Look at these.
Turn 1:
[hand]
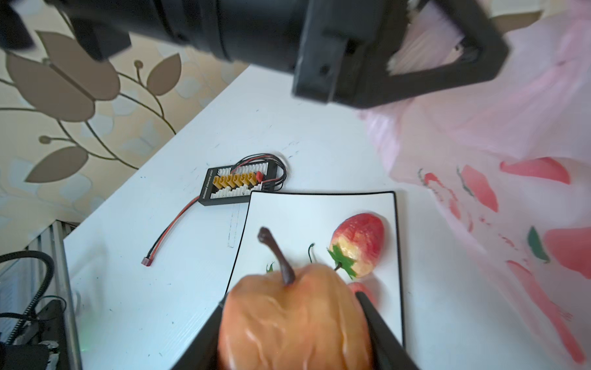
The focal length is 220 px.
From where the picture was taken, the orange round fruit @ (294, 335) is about 2.8 in away.
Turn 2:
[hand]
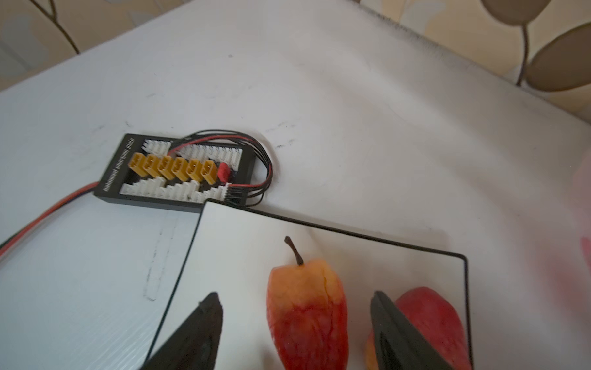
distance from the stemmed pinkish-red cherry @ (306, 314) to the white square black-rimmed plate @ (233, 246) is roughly 3.2 in
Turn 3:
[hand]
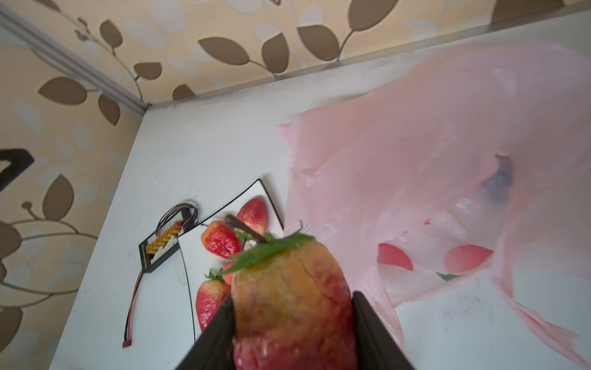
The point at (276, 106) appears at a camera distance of 19.5 in.
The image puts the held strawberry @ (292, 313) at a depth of 2.8 in.
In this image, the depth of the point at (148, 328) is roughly 17.3 in.
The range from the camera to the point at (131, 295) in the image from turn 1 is 14.1 in.
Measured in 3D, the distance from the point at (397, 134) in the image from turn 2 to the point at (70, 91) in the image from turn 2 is 15.8 in.
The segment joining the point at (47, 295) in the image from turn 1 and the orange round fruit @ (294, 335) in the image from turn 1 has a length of 22.7 in.
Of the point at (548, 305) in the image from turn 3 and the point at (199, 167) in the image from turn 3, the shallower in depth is the point at (548, 305) in the image from turn 3.
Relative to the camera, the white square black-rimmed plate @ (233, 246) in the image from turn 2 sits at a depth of 7.2 in.
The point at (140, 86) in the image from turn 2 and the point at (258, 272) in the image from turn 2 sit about 10.5 in from each other.
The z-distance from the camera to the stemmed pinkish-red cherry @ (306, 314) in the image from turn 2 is 5.1 in.
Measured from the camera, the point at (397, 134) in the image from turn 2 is 9.6 in away.
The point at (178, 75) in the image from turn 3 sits 23.1 in from the camera.
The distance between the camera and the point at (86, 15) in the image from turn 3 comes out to 18.0 in.
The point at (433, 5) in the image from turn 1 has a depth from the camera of 3.8 in.
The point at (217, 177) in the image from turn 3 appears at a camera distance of 19.4 in.
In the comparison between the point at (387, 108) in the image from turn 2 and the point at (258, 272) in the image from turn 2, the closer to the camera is the point at (258, 272) in the image from turn 2.
